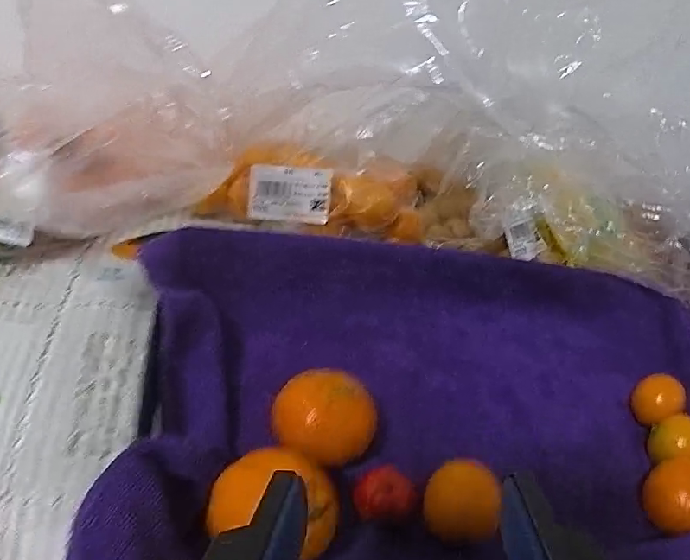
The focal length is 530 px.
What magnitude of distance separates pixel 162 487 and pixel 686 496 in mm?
225

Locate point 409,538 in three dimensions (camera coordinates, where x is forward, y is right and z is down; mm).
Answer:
(190, 24, 101)

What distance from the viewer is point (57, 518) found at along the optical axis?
0.171 m

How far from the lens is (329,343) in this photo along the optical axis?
0.907 feet

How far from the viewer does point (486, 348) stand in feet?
0.974

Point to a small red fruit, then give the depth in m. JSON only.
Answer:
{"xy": [385, 494], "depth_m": 0.187}

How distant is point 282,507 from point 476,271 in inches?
9.58

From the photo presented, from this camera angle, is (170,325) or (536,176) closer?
(170,325)

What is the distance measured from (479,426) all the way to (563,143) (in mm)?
183

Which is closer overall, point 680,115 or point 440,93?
point 440,93

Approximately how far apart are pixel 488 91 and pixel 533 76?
0.426 feet

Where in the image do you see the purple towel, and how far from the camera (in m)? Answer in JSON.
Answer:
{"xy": [465, 339], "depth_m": 0.300}

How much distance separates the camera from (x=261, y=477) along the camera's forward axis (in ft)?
0.523

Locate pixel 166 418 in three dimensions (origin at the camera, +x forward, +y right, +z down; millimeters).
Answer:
(203, -74, 54)

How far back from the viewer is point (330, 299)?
296 millimetres

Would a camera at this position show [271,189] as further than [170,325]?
Yes

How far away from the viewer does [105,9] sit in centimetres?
21.4

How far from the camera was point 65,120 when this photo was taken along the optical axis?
0.800ft

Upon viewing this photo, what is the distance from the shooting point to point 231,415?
22.1 centimetres
